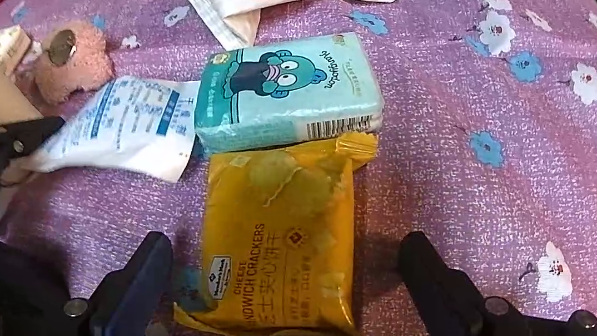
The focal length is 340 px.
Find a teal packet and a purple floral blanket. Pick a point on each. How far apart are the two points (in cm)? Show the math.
Teal packet: pixel (285, 93), depth ≈ 13.1 cm
Purple floral blanket: pixel (530, 151), depth ≈ 12.6 cm
Offset in the image plane ≈ 11.3 cm
Depth offset = 13.1 - 12.6 = 0.5 cm
Distance = sqrt(offset in the image plane^2 + depth offset^2) = sqrt(11.3^2 + 0.5^2) = 11.3 cm
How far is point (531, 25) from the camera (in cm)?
15.5
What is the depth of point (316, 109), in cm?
12.7
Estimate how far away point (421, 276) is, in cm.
8.7
